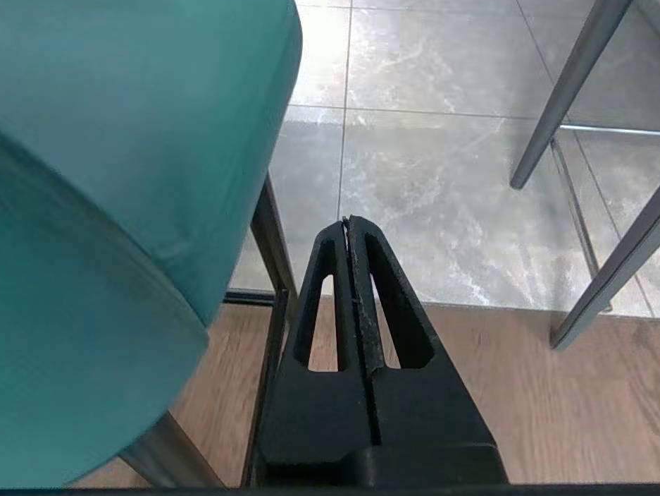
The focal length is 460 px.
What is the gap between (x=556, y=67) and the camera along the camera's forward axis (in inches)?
57.54

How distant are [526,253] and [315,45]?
3.195 feet

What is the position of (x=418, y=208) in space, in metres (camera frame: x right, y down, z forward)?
(0.202, -0.092, 1.063)

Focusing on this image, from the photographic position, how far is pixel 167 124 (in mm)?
223

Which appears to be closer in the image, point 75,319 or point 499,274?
point 75,319

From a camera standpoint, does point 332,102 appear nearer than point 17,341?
No

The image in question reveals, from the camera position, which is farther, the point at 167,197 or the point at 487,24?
the point at 487,24

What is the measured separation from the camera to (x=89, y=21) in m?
0.255

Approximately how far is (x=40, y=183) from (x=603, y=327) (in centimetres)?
100.2

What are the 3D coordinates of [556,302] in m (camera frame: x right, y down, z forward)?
(0.450, 0.108, 0.919)

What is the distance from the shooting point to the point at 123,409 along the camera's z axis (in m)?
0.170

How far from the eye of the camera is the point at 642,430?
0.771 m

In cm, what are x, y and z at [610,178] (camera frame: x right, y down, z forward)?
(69.4, -17.3, 115.0)

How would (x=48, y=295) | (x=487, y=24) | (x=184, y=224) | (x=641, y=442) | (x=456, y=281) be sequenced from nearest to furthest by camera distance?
(x=48, y=295), (x=184, y=224), (x=641, y=442), (x=456, y=281), (x=487, y=24)

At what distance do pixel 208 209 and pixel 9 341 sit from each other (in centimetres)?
12.3

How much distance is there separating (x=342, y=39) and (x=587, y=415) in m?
1.304

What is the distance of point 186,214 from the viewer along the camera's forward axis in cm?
20.5

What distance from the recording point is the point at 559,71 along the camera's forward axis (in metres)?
1.452

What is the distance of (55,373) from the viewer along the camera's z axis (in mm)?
124

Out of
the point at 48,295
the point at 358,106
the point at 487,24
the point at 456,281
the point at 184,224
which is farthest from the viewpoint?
the point at 487,24

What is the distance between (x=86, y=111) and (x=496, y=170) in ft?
3.589

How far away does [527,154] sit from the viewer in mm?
1041

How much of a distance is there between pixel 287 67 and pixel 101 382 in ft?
0.840
